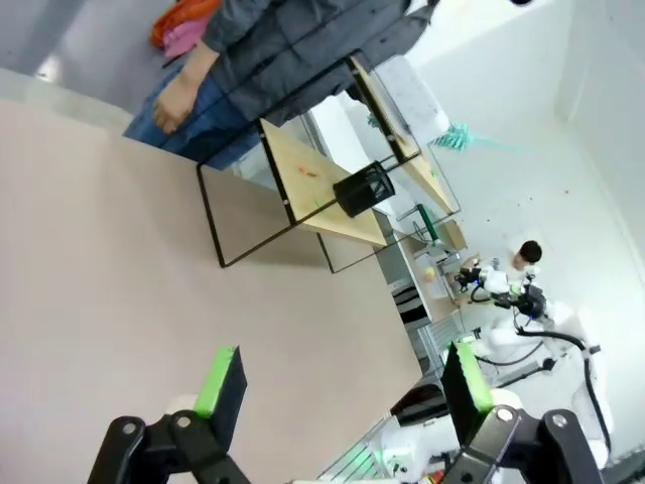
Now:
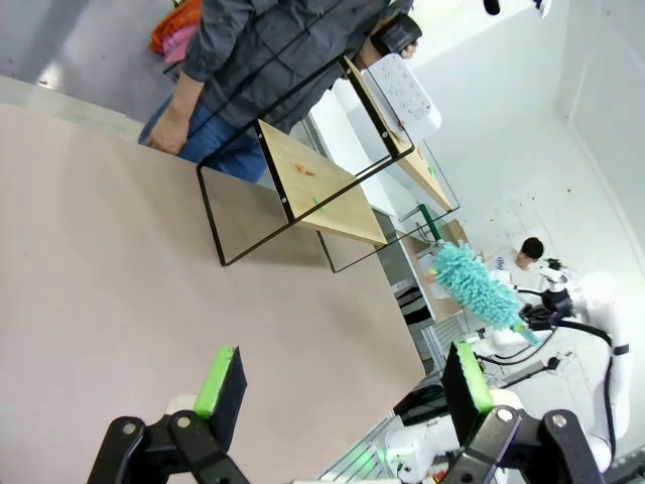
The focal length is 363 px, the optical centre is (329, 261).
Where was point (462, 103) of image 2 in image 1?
[462, 103]
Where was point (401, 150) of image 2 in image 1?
[407, 154]
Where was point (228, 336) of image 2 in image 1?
[227, 336]
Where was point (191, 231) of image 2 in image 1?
[191, 231]
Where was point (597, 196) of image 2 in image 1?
[595, 199]
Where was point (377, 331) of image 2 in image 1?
[375, 332]
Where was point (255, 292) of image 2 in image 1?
[254, 294]
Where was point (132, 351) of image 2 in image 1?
[131, 355]
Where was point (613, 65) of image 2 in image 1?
[615, 69]
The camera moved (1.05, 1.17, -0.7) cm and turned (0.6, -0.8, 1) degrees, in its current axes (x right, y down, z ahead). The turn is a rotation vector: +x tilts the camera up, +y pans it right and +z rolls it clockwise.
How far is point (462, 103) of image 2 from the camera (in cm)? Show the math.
Same point in image 1: (462, 103)
Lens distortion: too large to triangulate
Depth ≈ 220.6 cm
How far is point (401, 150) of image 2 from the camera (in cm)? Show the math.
Same point in image 1: (407, 154)
Lens distortion: small
Corrected for the turn = (407, 154) rotated by (-0.6, 0.8, -1) degrees = (410, 156)
Shift in x = 410 - 401 = 9 px, too small to triangulate
Depth ≈ 50.3 cm
